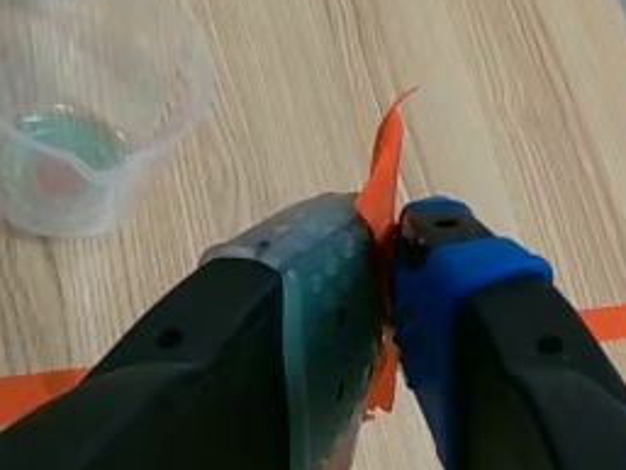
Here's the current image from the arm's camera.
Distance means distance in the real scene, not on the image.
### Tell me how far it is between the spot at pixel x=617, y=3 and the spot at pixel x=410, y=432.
As the crow flies, the spot at pixel x=617, y=3 to the spot at pixel x=410, y=432 is 0.367 metres.

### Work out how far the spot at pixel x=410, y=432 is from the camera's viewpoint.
From where the picture was taken, the spot at pixel x=410, y=432 is about 0.456 metres away.

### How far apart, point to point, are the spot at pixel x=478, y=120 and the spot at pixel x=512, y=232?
The direct distance between the spot at pixel x=478, y=120 and the spot at pixel x=512, y=232 works out to 0.074 metres.

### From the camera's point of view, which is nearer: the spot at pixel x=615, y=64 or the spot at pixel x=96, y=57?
Of the two, the spot at pixel x=615, y=64 and the spot at pixel x=96, y=57, the one nearest the camera is the spot at pixel x=96, y=57.

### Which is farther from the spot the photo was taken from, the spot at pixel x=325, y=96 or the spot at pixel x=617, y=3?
Of the spot at pixel x=325, y=96 and the spot at pixel x=617, y=3, the more distant from the viewpoint is the spot at pixel x=617, y=3.

